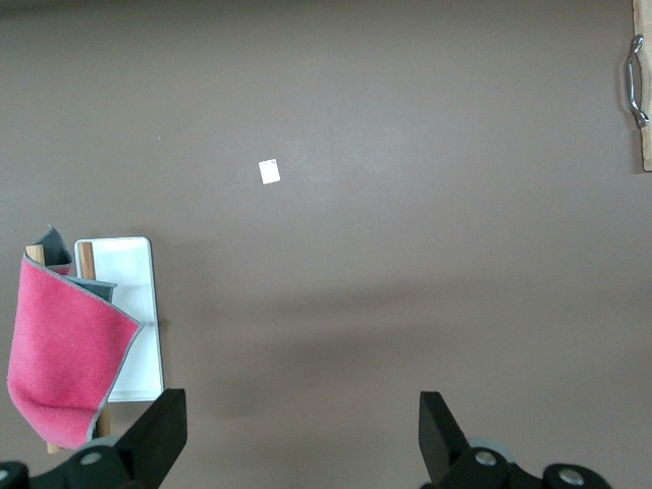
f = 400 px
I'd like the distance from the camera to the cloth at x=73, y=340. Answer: About 45.0 cm.
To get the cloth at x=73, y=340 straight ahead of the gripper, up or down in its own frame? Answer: Down.
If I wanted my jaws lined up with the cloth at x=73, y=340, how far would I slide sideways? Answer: Left: 28.4 cm.
